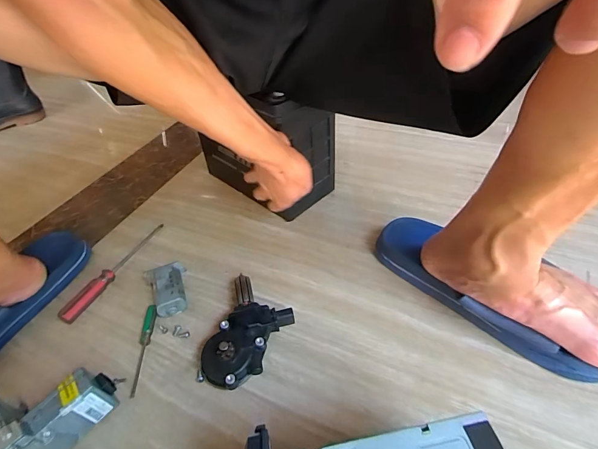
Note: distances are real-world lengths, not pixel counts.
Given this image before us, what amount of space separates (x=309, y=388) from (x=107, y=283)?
0.320m

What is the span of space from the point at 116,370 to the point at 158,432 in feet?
0.322

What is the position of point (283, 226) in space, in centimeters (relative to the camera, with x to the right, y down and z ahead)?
(-2.6, 0.3, 60.0)

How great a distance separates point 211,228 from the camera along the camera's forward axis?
59.7cm

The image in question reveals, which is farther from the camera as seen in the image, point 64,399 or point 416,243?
point 416,243

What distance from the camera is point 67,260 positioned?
509mm

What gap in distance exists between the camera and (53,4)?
8.86 inches

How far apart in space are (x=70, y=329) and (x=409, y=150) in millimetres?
636

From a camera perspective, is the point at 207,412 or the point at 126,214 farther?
the point at 126,214

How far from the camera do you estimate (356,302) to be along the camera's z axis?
46.5 centimetres

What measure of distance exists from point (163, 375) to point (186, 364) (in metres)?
0.027

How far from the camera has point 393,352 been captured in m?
0.413

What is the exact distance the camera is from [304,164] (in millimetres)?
462

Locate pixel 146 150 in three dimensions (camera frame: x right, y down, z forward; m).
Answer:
(-0.341, -0.164, 0.780)

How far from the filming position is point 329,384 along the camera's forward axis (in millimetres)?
391

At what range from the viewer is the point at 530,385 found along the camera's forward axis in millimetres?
374

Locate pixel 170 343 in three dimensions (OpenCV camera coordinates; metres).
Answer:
(-0.157, 0.145, 0.433)

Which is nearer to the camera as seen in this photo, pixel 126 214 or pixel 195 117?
pixel 195 117

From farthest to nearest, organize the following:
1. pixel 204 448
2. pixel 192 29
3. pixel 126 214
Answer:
pixel 126 214
pixel 204 448
pixel 192 29

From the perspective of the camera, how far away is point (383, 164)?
0.679 metres

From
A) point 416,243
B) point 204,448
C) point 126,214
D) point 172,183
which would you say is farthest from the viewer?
point 172,183

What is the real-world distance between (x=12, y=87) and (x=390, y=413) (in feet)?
3.720

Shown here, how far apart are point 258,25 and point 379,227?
1.144ft
